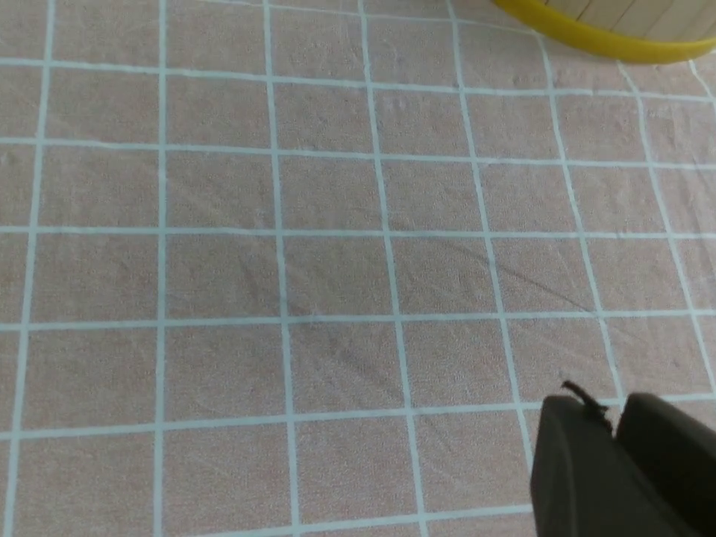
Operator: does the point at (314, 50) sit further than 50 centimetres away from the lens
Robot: no
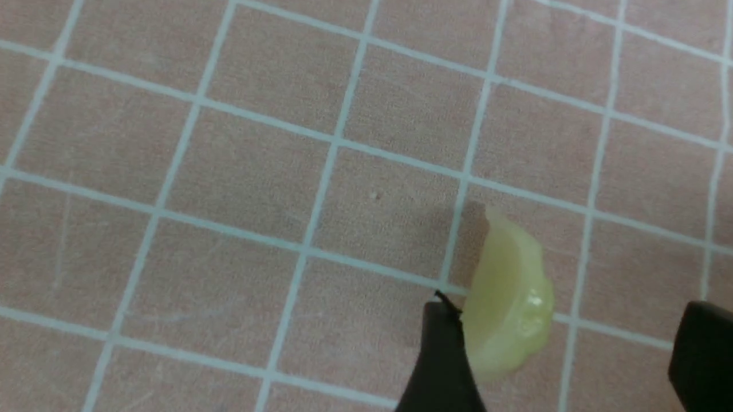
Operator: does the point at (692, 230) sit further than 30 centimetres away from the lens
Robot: no
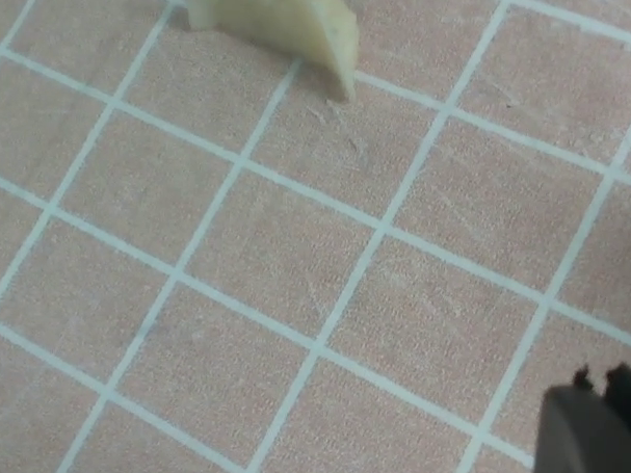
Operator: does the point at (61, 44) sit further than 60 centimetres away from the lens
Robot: no
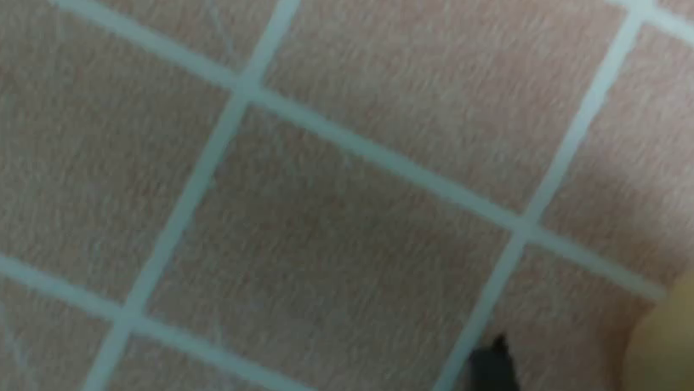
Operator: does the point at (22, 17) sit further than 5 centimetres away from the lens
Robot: yes
